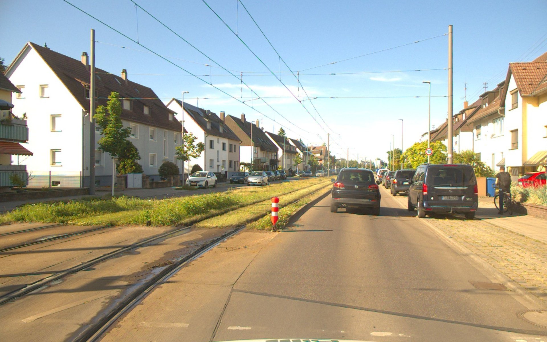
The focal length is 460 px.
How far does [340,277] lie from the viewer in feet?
22.5

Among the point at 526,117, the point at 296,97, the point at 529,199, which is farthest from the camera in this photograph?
the point at 526,117

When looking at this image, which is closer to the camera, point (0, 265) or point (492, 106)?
point (0, 265)

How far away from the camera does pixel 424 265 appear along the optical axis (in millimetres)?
7881

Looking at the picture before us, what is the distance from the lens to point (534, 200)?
16.6m

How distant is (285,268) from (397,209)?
13.9 m

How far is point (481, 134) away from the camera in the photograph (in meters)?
45.5

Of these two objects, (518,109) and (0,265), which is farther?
(518,109)

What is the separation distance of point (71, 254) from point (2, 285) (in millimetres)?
2264

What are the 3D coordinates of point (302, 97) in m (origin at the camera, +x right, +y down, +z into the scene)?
(1.52, -4.18, 28.71)

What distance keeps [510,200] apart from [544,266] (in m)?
10.2

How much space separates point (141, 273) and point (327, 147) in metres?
70.0

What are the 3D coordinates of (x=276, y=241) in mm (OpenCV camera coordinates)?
(-33, 1507, 9897)

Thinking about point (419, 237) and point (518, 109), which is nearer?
point (419, 237)

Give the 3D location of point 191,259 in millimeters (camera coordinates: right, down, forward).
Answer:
(-1473, 1469, 7781)

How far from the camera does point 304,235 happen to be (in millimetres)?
11159

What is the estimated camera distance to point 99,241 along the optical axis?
9.75m

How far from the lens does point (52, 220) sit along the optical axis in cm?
1280

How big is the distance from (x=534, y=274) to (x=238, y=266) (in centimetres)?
472

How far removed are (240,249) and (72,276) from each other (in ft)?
10.7

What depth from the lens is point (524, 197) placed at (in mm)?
17632

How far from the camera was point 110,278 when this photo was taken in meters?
6.33

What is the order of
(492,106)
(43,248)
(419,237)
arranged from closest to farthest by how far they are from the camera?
(43,248), (419,237), (492,106)
